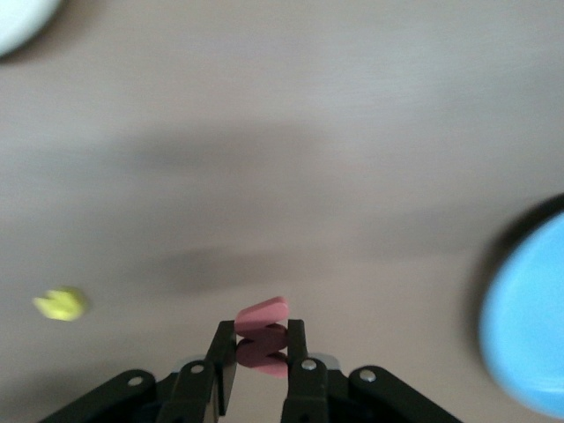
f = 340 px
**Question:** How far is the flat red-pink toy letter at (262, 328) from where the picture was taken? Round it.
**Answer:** Around 15 cm.

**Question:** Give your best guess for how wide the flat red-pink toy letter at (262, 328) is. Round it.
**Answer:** Just about 2 cm.

